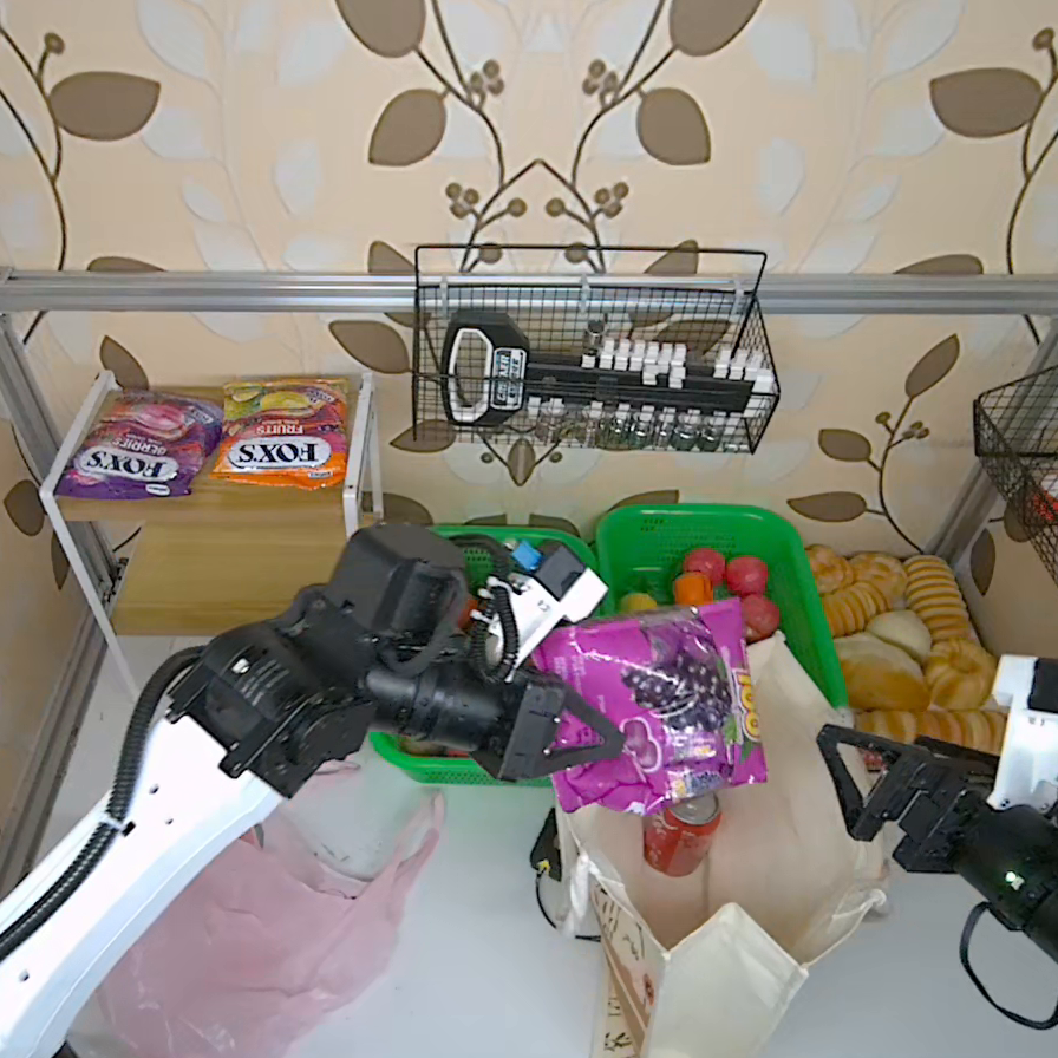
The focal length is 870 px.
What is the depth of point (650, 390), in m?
0.834
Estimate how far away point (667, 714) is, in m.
0.567
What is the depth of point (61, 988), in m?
0.410
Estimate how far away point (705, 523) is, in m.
1.162
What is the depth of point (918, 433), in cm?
108.7
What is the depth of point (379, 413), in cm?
87.3
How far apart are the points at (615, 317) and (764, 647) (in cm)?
41.2
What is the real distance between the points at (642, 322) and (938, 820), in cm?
64.7
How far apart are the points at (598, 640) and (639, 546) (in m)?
0.631
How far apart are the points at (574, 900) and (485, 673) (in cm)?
24.0
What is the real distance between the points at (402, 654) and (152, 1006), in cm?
46.7
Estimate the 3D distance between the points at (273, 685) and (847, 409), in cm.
89.4
